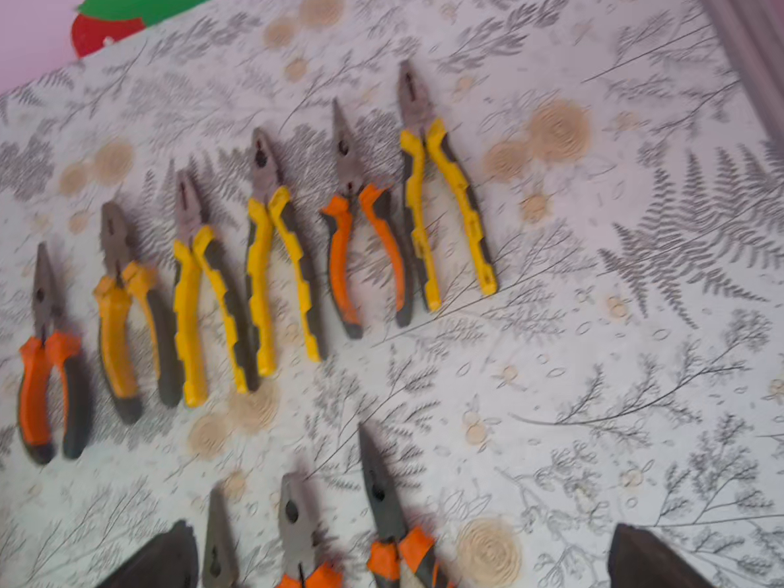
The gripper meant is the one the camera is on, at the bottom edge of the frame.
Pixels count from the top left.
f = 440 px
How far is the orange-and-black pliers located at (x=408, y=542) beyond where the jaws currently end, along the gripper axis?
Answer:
0.118 meters
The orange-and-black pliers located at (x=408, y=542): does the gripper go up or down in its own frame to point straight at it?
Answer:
down
